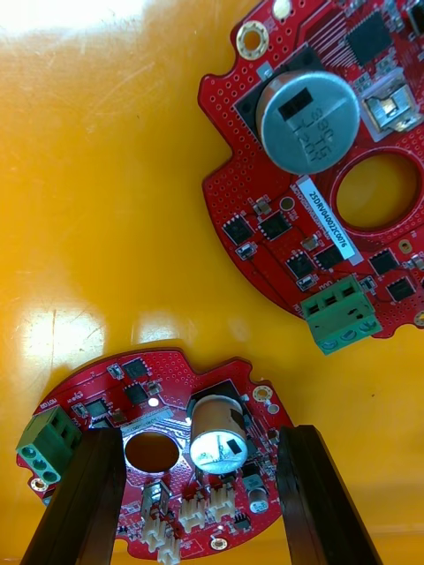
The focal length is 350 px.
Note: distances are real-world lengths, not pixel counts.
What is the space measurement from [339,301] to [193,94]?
6.0 centimetres

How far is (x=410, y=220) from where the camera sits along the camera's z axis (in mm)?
82

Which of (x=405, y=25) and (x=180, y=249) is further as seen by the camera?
(x=180, y=249)

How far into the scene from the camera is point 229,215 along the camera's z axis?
84mm

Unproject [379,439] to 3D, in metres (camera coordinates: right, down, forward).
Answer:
(0.067, 0.063, 0.131)

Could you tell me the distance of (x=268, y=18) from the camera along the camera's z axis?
0.063m

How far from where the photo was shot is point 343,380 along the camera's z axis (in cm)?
11.5

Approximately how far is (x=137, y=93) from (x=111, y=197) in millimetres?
23

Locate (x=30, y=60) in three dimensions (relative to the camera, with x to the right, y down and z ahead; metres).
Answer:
(-0.035, -0.043, 0.068)

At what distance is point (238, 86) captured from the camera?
0.069 metres

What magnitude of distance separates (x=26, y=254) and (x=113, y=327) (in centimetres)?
3.0

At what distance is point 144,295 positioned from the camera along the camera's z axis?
3.74 inches

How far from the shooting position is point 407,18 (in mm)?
61

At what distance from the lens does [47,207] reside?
3.24 inches

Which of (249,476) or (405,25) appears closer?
(405,25)

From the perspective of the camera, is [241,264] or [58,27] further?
[241,264]

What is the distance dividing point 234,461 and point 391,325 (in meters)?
0.058

